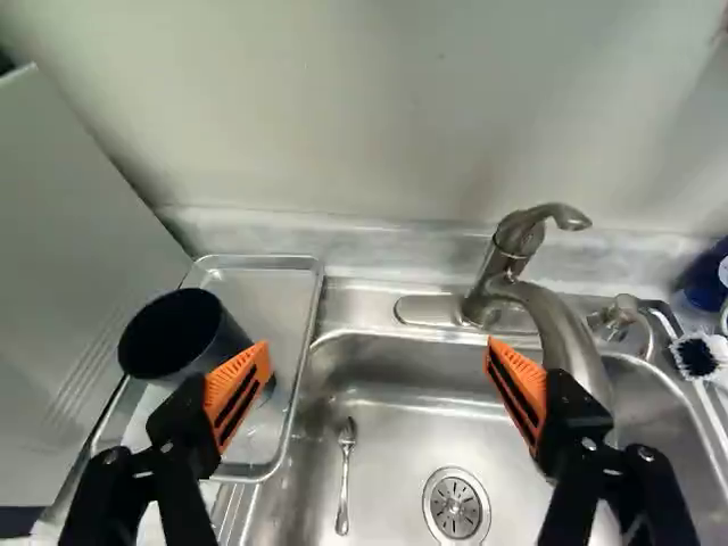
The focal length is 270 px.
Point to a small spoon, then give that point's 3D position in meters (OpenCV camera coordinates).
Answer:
(344, 471), at (-0.056, 0.339, 0.491)

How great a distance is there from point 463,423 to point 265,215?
0.529 m

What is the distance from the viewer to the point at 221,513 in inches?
11.68

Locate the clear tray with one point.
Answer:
(279, 290)

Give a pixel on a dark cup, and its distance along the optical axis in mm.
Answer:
(183, 336), 290 mm

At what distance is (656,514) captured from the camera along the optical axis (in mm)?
80

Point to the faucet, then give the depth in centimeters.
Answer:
[557,330], 19.6 centimeters

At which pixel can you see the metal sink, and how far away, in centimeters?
[387, 439], 52.1 centimeters

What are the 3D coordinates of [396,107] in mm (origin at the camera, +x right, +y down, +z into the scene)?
(24, -200, 306)

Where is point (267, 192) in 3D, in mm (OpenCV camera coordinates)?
(-166, -142, 421)

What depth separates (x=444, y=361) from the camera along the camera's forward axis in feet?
1.507

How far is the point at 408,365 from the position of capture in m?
0.485

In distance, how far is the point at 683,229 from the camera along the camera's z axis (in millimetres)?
393

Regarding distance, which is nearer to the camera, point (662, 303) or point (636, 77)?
point (636, 77)

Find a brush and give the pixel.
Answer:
(696,356)

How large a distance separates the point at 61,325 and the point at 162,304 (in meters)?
0.133

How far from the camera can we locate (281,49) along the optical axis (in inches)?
10.79

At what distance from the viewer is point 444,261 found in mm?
460

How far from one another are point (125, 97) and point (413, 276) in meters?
0.462

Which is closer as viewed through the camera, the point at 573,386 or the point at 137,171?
the point at 573,386

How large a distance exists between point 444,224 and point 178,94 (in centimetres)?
38.3

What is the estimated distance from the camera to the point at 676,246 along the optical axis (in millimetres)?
394

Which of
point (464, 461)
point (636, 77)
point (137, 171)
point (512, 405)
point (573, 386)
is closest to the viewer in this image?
point (573, 386)
